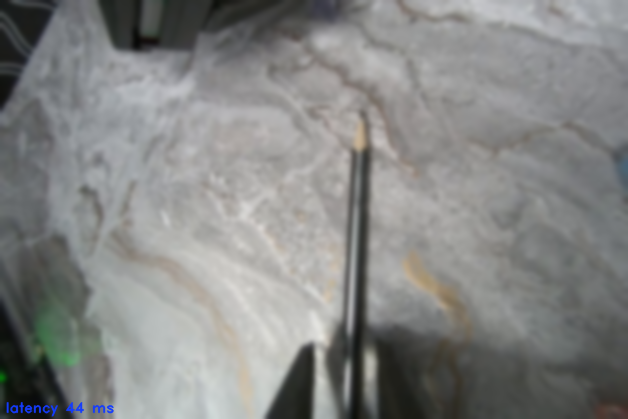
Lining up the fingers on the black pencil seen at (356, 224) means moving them 0.2 centimeters right and 3.6 centimeters up.
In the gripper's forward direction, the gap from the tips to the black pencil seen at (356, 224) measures 2.9 centimeters.
